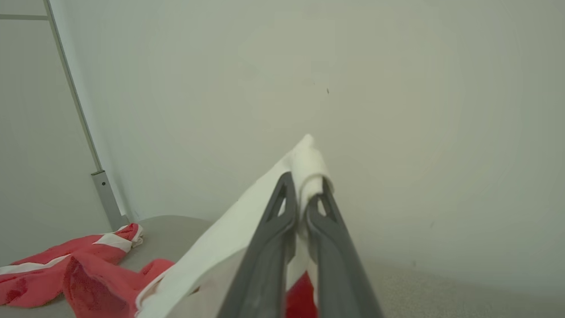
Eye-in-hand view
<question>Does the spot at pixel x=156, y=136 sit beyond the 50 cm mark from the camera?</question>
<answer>Yes.</answer>
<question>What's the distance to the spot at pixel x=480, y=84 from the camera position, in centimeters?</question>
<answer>35.4 cm.</answer>
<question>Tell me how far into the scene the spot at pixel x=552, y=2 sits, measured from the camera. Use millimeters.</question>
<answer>286 mm.</answer>
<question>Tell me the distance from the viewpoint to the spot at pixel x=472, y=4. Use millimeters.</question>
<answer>333 mm.</answer>
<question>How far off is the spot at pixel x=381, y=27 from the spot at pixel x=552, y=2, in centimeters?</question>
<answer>20.9 cm.</answer>
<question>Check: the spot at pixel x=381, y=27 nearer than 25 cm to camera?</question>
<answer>No.</answer>
